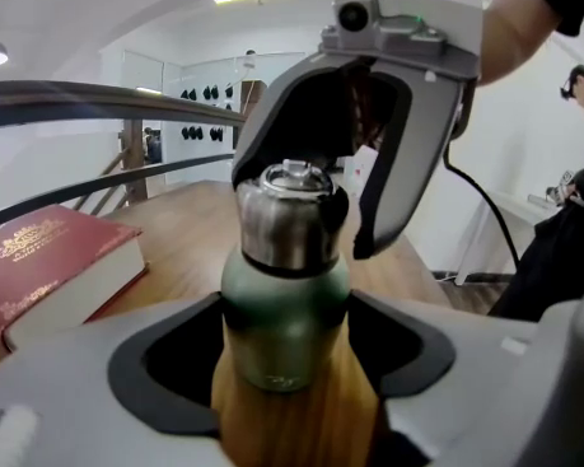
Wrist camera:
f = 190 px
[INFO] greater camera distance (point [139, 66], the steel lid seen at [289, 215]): point [139, 66]
